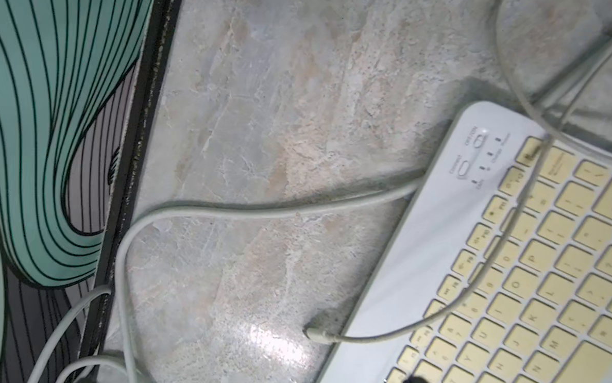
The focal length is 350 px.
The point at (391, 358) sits 25.2 cm from the camera.
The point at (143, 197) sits 26.9 cm from the camera.
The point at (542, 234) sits 23.4 cm from the camera.
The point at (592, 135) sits 22.5 cm from the camera.
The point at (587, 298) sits 23.4 cm from the camera.
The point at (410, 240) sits 24.4 cm from the camera.
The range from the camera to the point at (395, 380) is 25.3 cm.
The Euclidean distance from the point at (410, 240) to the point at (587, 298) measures 10.0 cm.
